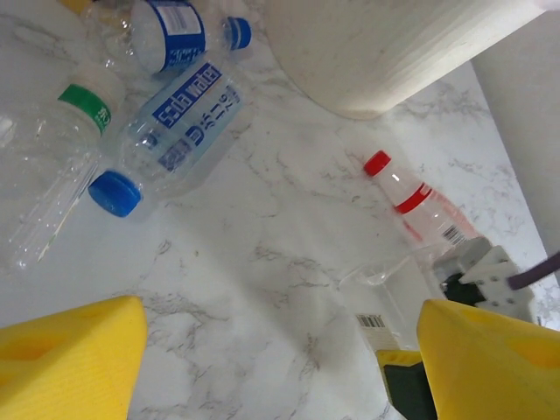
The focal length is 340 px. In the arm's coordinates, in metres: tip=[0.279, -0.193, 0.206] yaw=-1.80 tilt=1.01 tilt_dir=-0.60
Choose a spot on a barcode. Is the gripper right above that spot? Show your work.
Barcode: at (368, 321)
Going straight down, the gripper lands at: (149, 334)
Offset right in the picture ≈ 0.181 m
Offset up in the picture ≈ 0.017 m
Picture right, in the arm's axes = (cos(yaw), sin(yaw)) = (cos(-1.80), sin(-1.80)) = (-0.227, -0.974)
Picture up, in the arm's axes = (-sin(yaw), cos(yaw)) = (0.974, -0.227)
Move = offset right · picture right + offset up · picture up = 0.181 · (-0.227, -0.974) + 0.017 · (0.974, -0.227) = (-0.025, -0.180) m
Target = tip + move = (0.279, -0.193) + (-0.025, -0.180) = (0.254, -0.373) m
Length of the move = √((-0.025)² + (-0.180)²) = 0.182 m
Lined up (within 0.02 m)? 0.182 ≥ 0.02, so no
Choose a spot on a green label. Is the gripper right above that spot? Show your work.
Green label: at (76, 95)
Going straight down, the gripper lands at: (149, 334)
Offset right in the picture ≈ -0.081 m
Offset up in the picture ≈ 0.152 m
Picture right, in the arm's axes = (cos(yaw), sin(yaw)) = (cos(-1.80), sin(-1.80)) = (-0.227, -0.974)
Picture up, in the arm's axes = (-sin(yaw), cos(yaw)) = (0.974, -0.227)
Move = offset right · picture right + offset up · picture up = -0.081 · (-0.227, -0.974) + 0.152 · (0.974, -0.227) = (0.166, 0.044) m
Target = tip + move = (0.279, -0.193) + (0.166, 0.044) = (0.445, -0.149) m
Length of the move = √(0.166² + 0.044²) = 0.172 m
Lined up (within 0.02 m)? 0.172 ≥ 0.02, so no
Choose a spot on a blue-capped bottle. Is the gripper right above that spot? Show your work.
Blue-capped bottle: at (176, 139)
Going straight down, the gripper lands at: (149, 334)
Offset right in the picture ≈ -0.011 m, ignoring height (the point only appears right of the landing spot because of the viewpoint)
Offset up in the picture ≈ 0.133 m
Picture right, in the arm's axes = (cos(yaw), sin(yaw)) = (cos(-1.80), sin(-1.80)) = (-0.227, -0.974)
Picture up, in the arm's axes = (-sin(yaw), cos(yaw)) = (0.974, -0.227)
Move = offset right · picture right + offset up · picture up = -0.011 · (-0.227, -0.974) + 0.133 · (0.974, -0.227) = (0.132, -0.019) m
Target = tip + move = (0.279, -0.193) + (0.132, -0.019) = (0.411, -0.212) m
Length of the move = √(0.132² + (-0.019)²) = 0.133 m
Lined up (within 0.02 m)? 0.133 ≥ 0.02, so no
